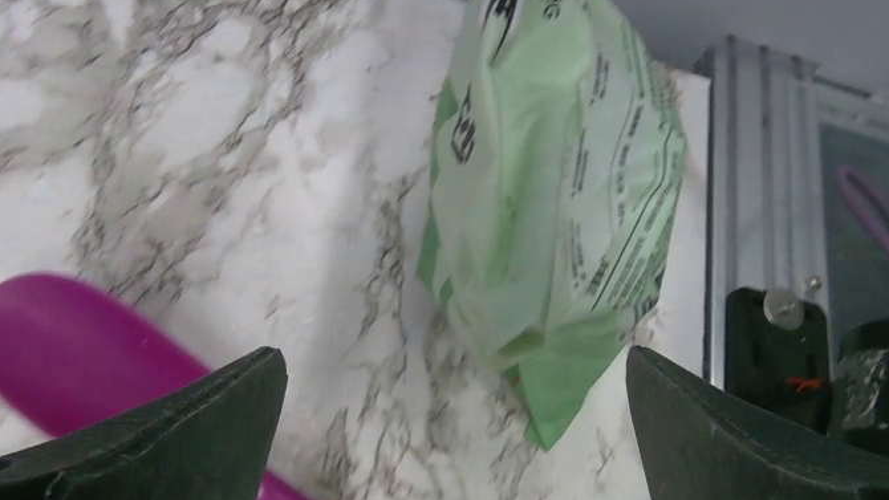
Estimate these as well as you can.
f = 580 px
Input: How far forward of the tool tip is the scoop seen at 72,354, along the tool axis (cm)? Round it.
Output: roughly 5 centimeters
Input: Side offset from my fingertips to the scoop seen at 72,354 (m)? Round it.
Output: left by 0.16 meters
